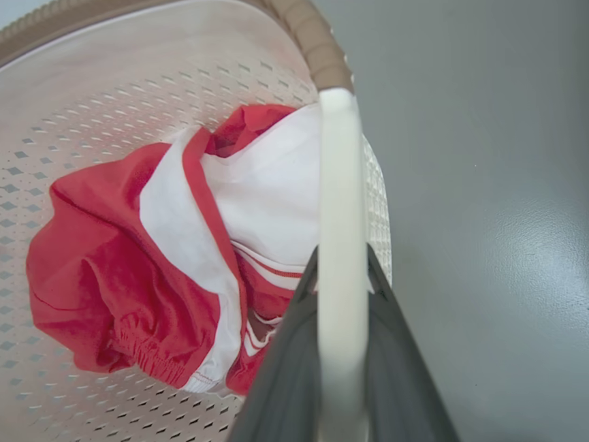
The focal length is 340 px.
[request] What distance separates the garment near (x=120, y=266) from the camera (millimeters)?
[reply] 209 millimeters
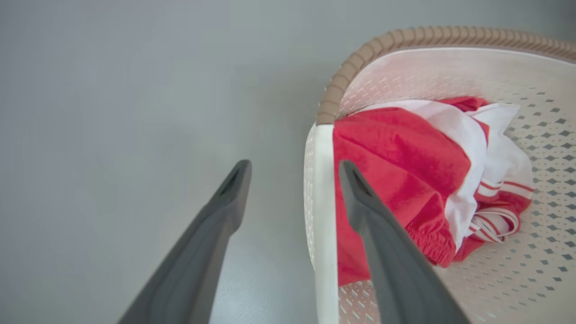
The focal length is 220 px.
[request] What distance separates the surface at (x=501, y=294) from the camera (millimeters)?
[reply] 180 millimeters
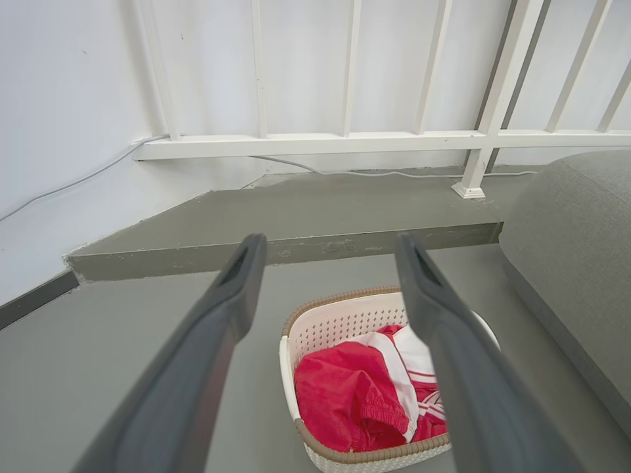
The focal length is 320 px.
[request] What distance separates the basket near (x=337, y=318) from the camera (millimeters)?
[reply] 533 millimeters
